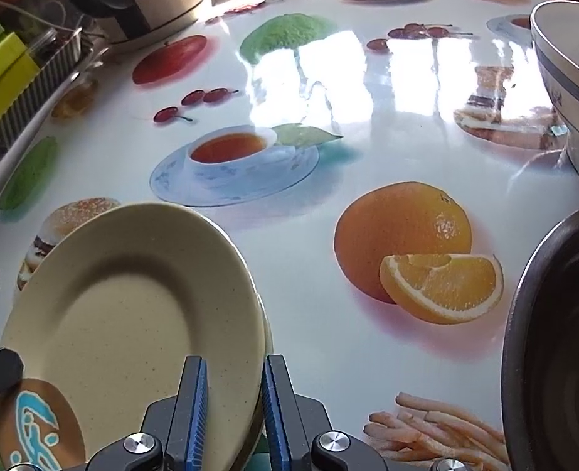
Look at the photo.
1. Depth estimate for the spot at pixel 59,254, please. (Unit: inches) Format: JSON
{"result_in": 6.6}
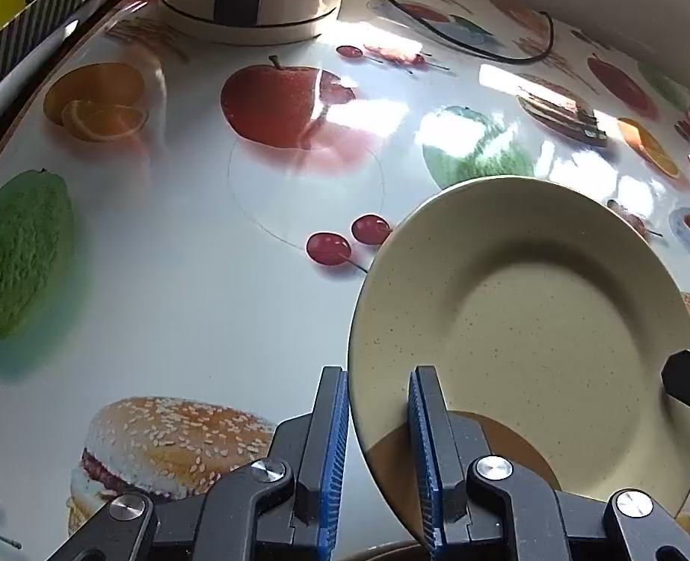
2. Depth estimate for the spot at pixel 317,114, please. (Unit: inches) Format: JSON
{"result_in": 10.2}
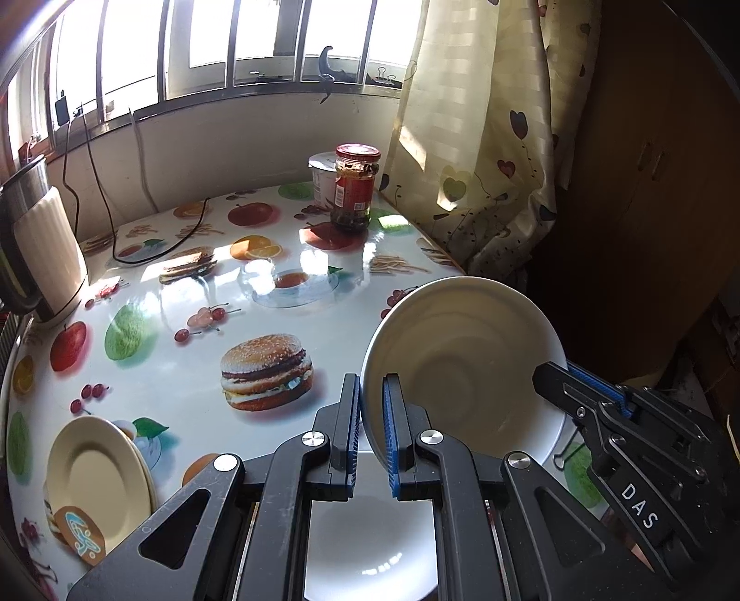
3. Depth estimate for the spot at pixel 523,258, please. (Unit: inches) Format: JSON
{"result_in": 22.4}
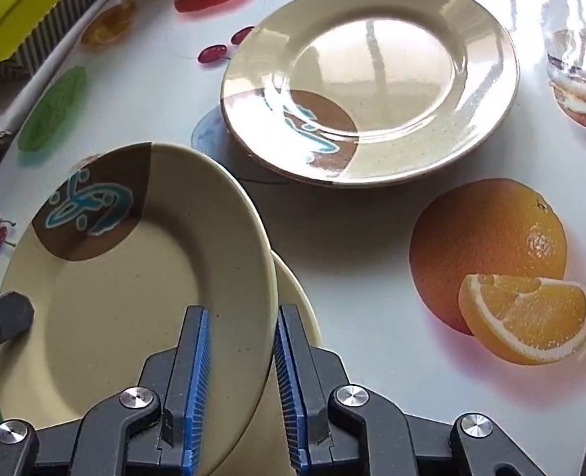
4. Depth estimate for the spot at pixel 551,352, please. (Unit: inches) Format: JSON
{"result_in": 4.8}
